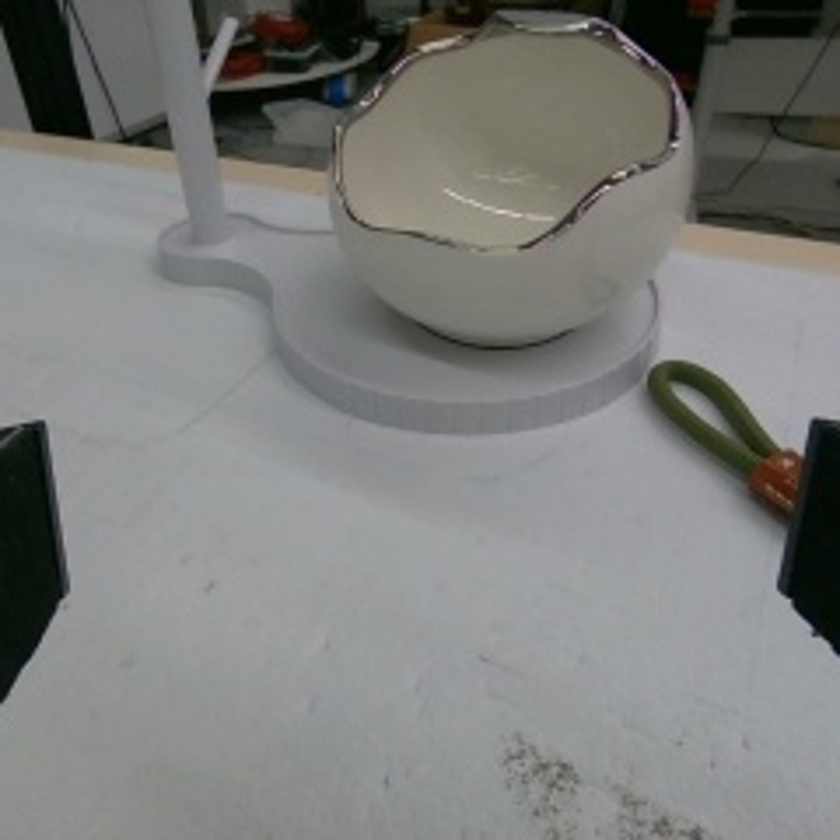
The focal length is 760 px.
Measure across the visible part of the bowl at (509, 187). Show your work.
Real size ≈ 12.3 cm
Edge pixels: (346, 249), (687, 112)
Size in pixels = sqrt((687 - 346)^2 + (249 - 112)^2) = 367 px
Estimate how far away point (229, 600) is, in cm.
22.9
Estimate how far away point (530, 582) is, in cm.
22.6
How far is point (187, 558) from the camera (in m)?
0.24
